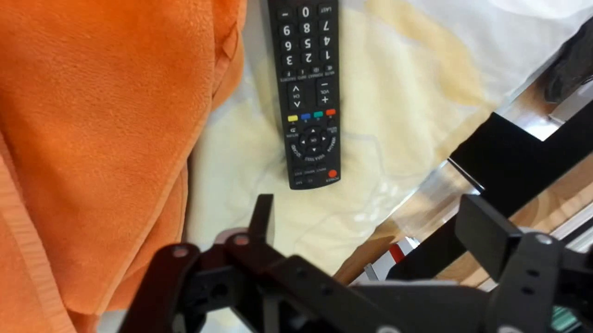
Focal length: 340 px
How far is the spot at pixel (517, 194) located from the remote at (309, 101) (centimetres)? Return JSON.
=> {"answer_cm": 35.0}
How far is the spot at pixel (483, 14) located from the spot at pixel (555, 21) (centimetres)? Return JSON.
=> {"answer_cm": 8.1}
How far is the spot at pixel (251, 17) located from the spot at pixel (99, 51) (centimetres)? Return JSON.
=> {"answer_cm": 10.3}
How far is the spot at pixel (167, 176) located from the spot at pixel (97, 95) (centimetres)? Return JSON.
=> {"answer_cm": 7.4}
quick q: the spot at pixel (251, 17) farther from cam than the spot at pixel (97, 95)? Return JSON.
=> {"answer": true}
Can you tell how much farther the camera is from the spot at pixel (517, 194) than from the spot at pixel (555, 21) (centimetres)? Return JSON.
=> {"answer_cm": 14.7}
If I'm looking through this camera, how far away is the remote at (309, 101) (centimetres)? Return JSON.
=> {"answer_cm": 28.0}
